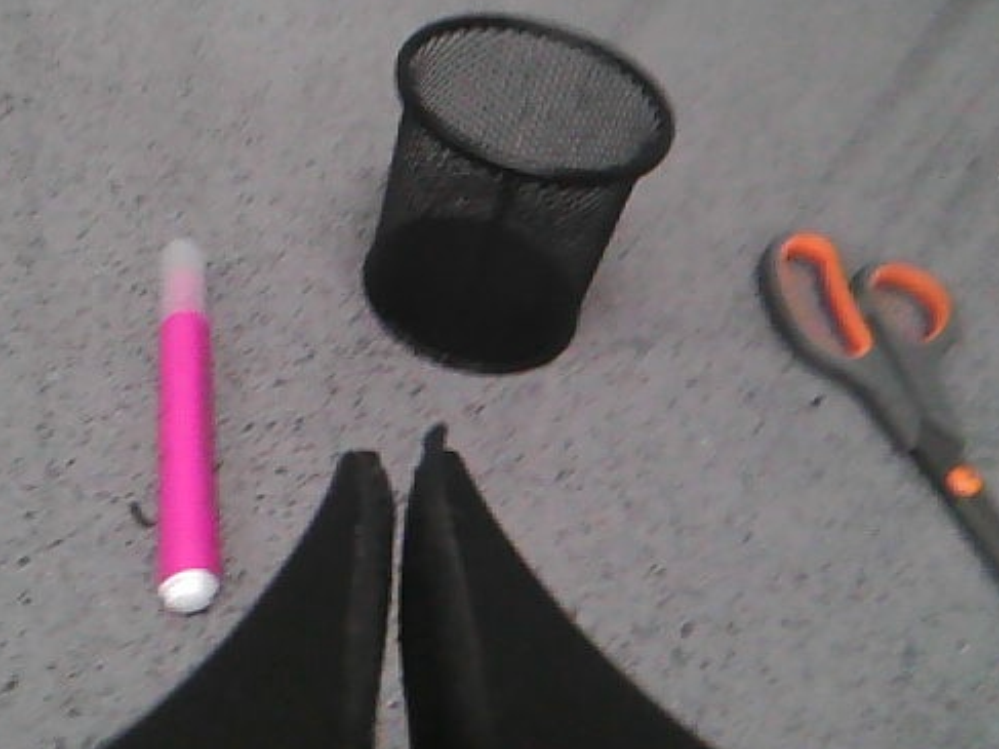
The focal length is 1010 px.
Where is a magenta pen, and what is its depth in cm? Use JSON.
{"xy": [185, 434], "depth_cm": 29.6}
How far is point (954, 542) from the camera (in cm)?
33.6
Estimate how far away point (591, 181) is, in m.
0.284
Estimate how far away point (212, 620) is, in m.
0.271
